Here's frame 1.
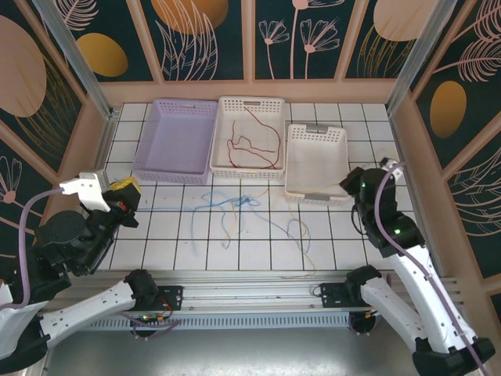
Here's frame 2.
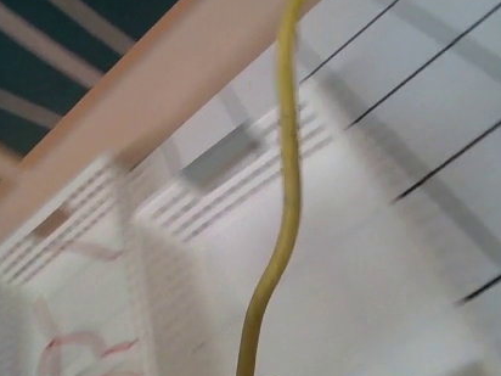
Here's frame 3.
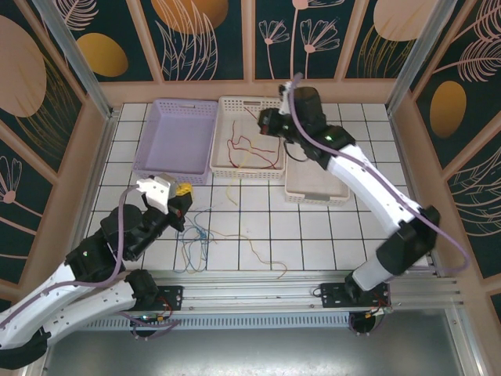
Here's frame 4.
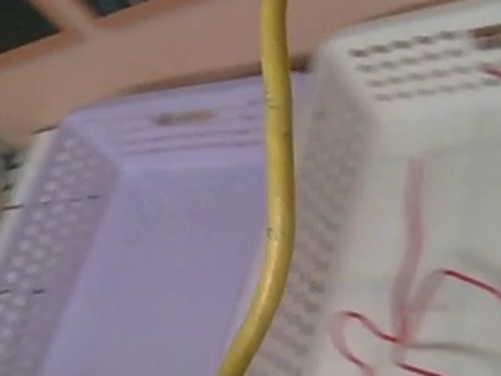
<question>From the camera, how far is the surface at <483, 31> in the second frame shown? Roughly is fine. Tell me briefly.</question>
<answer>17 in, roughly.</answer>
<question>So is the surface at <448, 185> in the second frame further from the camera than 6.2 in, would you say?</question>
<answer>yes</answer>
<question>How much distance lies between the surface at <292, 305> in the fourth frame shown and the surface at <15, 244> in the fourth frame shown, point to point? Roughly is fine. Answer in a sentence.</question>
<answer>That's roughly 10 in.</answer>
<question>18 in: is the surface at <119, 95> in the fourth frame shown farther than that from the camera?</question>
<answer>yes</answer>
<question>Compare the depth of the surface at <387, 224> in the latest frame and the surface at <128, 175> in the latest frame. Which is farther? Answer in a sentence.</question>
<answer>I think the surface at <128, 175> in the latest frame.</answer>
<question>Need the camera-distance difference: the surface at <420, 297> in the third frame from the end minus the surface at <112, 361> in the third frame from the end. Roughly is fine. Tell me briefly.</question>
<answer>Close to -6 in.</answer>
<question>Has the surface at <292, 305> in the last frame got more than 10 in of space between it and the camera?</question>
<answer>yes</answer>
